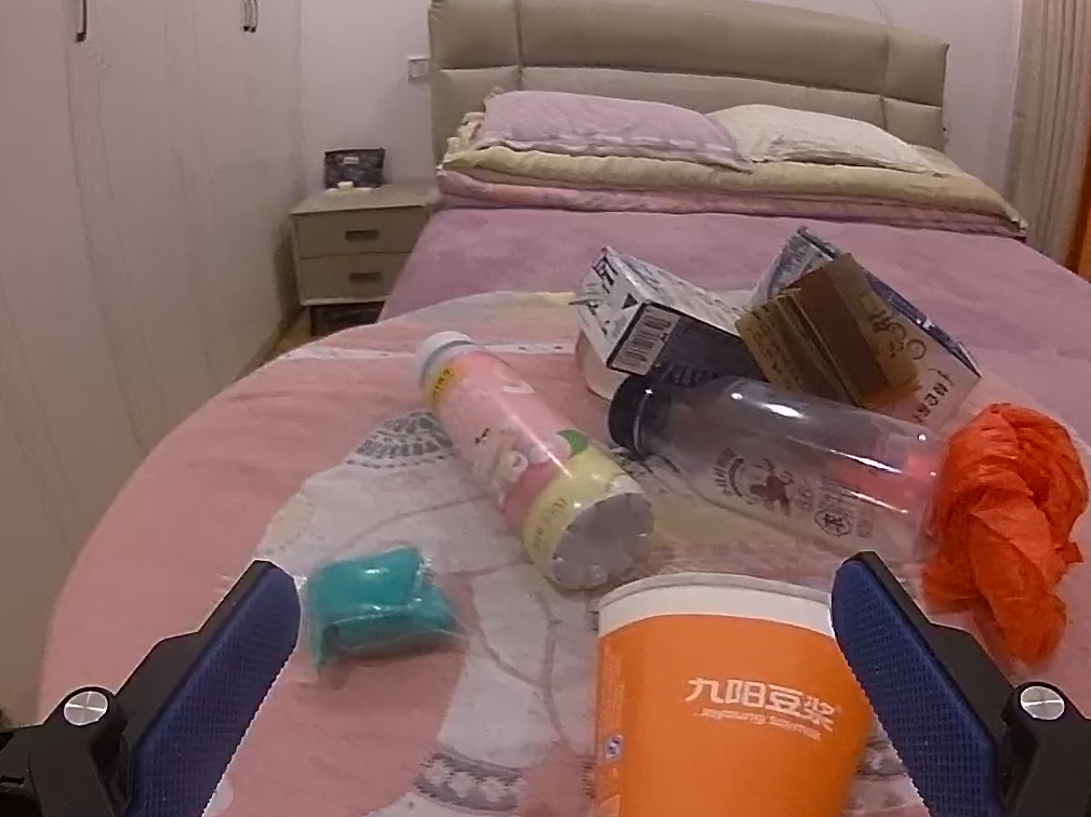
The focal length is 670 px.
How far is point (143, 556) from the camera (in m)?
0.261
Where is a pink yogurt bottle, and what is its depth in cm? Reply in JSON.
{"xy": [581, 517], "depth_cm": 23.8}
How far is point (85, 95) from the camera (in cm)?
93.8
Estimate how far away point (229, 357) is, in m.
1.730
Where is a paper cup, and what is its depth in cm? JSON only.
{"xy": [731, 707], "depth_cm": 16.4}
